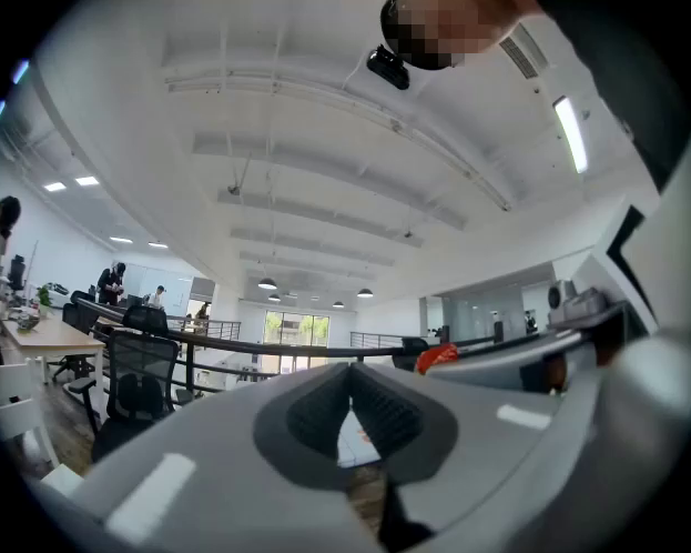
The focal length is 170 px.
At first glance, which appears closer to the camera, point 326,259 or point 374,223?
point 374,223

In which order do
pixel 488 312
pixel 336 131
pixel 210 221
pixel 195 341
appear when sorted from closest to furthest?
1. pixel 195 341
2. pixel 336 131
3. pixel 210 221
4. pixel 488 312

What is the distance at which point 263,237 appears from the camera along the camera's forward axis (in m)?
4.626

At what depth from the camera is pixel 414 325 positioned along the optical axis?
4.860 meters

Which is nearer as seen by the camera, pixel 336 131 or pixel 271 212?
pixel 336 131

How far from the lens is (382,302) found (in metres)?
6.266

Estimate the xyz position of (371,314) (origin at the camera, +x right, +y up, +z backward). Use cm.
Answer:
(106.1, -159.3, -677.7)

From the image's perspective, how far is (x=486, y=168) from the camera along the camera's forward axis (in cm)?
188.9

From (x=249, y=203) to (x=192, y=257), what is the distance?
1660mm

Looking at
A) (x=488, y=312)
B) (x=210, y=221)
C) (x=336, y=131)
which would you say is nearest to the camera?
(x=336, y=131)

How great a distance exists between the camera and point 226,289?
5.165 m

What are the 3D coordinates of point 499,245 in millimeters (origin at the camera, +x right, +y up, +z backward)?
(3421, 694, -2905)

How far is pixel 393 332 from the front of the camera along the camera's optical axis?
552.3 centimetres

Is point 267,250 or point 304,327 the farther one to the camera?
point 304,327

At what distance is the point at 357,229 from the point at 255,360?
5.933 metres

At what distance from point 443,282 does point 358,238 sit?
265.3 cm

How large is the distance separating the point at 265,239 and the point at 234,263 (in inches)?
66.17

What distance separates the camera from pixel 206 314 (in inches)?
168.95

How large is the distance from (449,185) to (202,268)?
5.634m

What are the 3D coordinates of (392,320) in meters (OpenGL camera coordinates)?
(1.659, -1.561, -5.709)

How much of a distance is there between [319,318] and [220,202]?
5578 mm

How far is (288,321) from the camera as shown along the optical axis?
667.9 cm

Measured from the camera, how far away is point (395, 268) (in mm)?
5925
